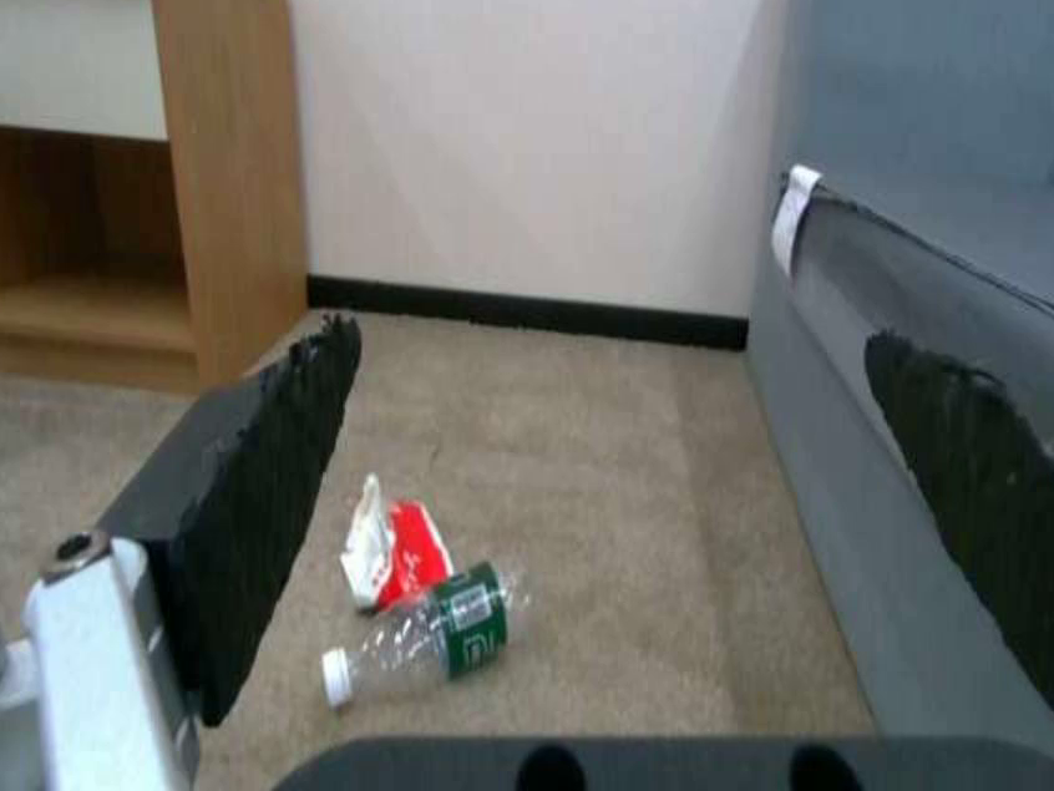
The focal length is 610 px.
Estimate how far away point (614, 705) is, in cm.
52.2
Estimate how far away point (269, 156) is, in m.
0.99
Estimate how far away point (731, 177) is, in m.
1.05
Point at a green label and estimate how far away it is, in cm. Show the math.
Pixel: (469, 599)
Edge pixels: (442, 626), (504, 612)
Span in the image = sqrt((504 - 442)**2 + (626 - 612)**2) = 64 px
True span ~ 5.3 cm
Distance = focal length * true span / span in the image = 610 * 5.3 / 64 = 50.5 cm
